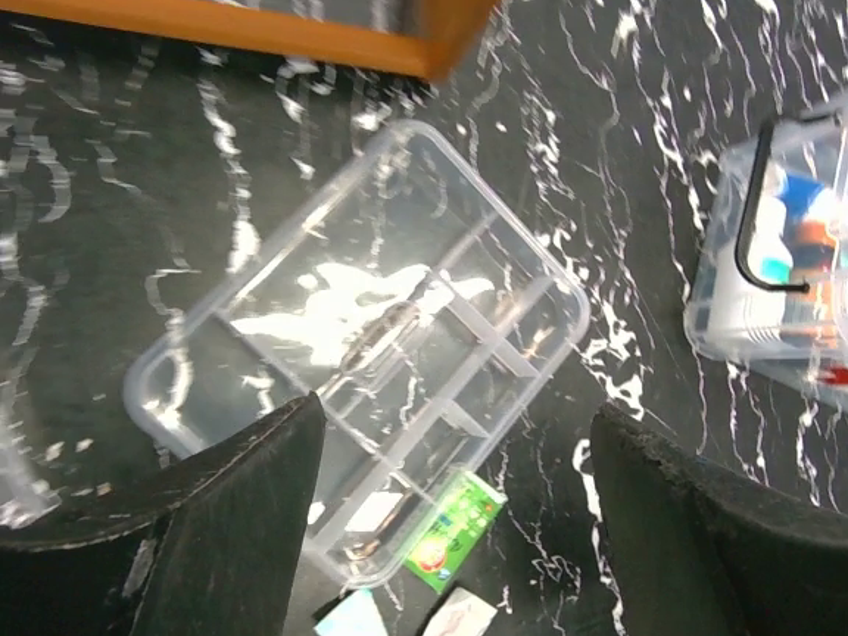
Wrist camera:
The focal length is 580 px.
the small green carton maximum length - 5.8 centimetres.
the small green carton observed depth - 30.8 centimetres.
spatial distance the small green carton @ (473, 502) to the white bottle @ (747, 314) - 20.3 centimetres.
